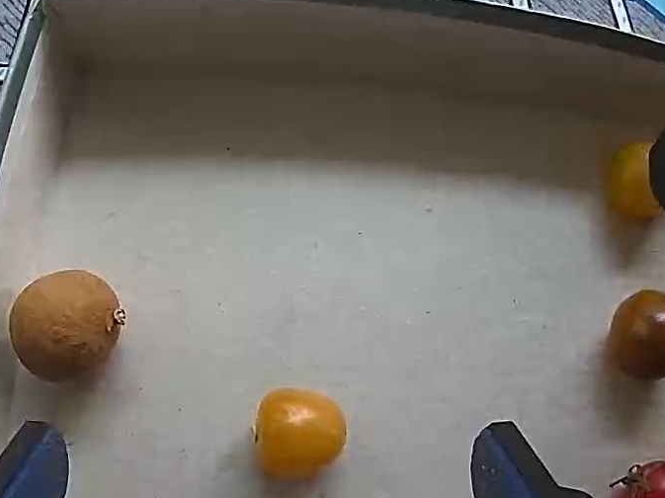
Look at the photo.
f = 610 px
The photo shows the brown longan at (x=65, y=324), relative to the yellow tomato at (x=298, y=431), on the left.
The horizontal direction the yellow tomato at (x=298, y=431) must move in the image to reach the dark tomato at (x=648, y=332) is right.
The side of the image the shallow beige tray at (x=363, y=142) must move toward to reach the dark tomato at (x=648, y=332) is the right.
